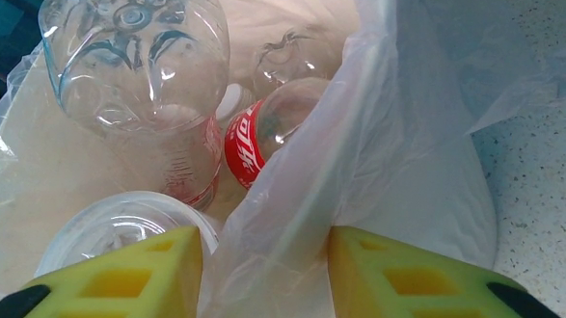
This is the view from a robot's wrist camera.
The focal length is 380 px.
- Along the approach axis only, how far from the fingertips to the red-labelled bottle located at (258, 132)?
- Roughly 4.5 in.
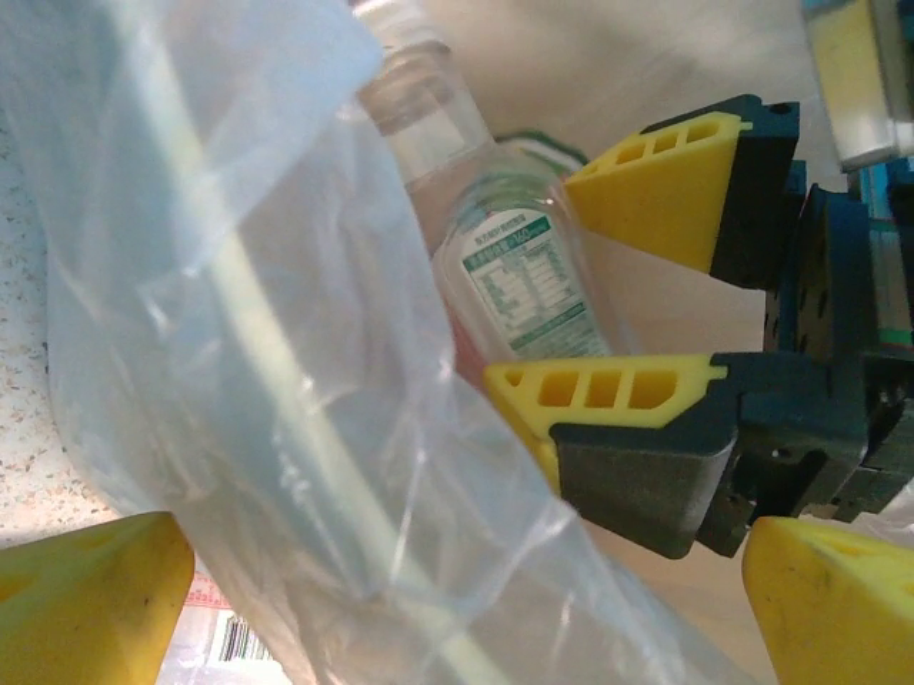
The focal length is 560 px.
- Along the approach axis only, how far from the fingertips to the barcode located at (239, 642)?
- Roughly 3.5 in.
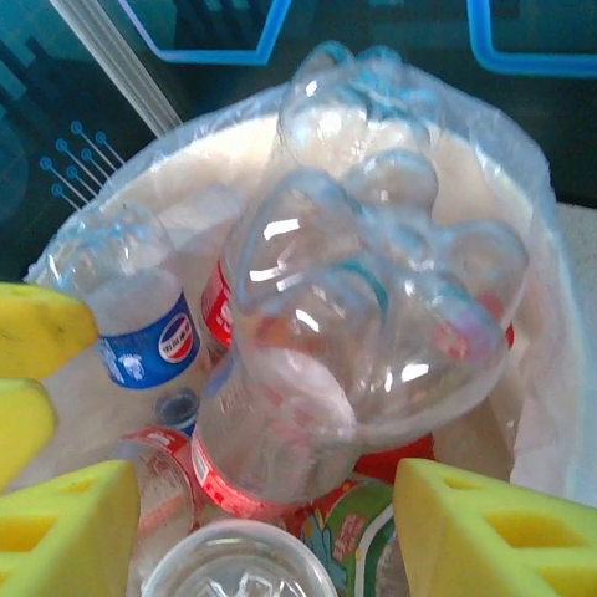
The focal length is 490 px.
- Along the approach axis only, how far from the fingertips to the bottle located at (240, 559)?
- Roughly 1.5 in.
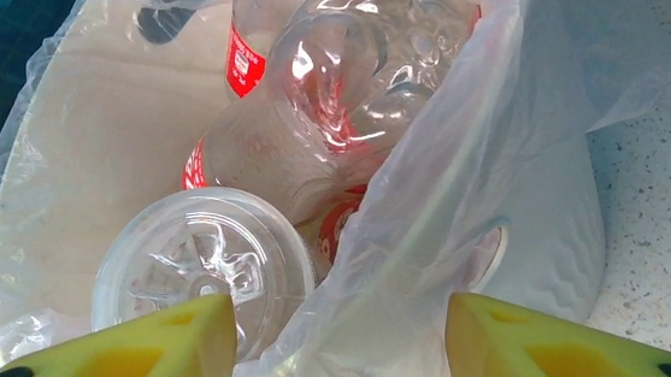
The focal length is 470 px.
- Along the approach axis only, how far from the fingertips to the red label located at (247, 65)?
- Roughly 6.8 in.
